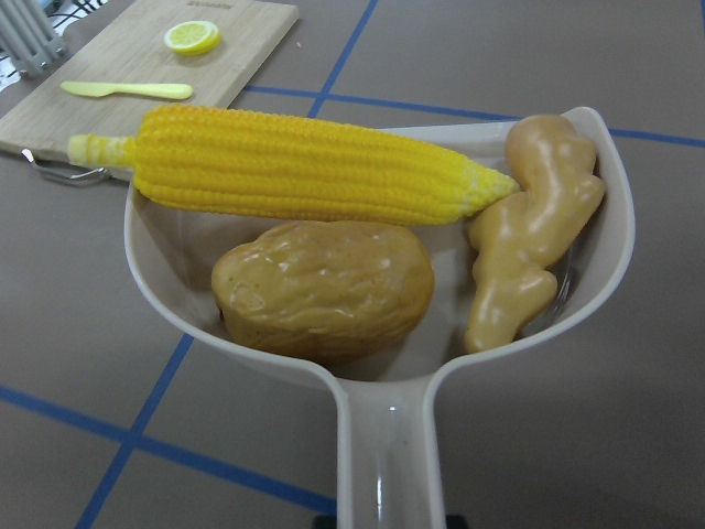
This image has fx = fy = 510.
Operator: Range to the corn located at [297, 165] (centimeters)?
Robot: 21.1 cm
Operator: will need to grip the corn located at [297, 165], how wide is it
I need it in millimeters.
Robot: 43 mm
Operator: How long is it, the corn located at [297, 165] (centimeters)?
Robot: 20.0 cm
